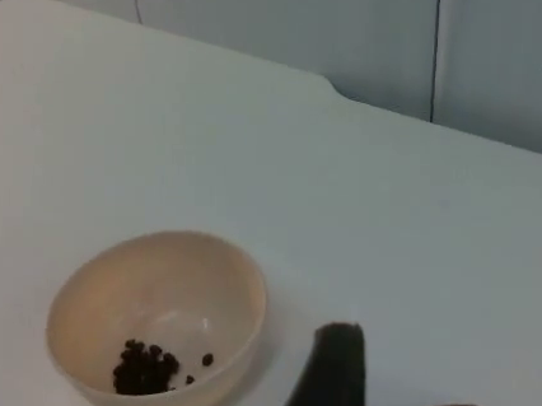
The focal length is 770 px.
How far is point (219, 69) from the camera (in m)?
0.889
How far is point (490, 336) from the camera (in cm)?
57.5
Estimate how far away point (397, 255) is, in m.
0.644
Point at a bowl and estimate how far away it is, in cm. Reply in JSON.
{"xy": [182, 292], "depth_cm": 58.5}
